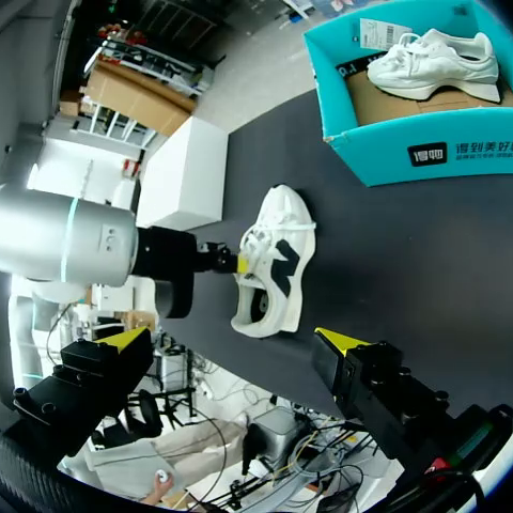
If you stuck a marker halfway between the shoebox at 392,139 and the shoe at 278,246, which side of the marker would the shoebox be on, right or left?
right
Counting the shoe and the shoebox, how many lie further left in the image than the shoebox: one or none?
one
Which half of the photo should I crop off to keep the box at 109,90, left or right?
right
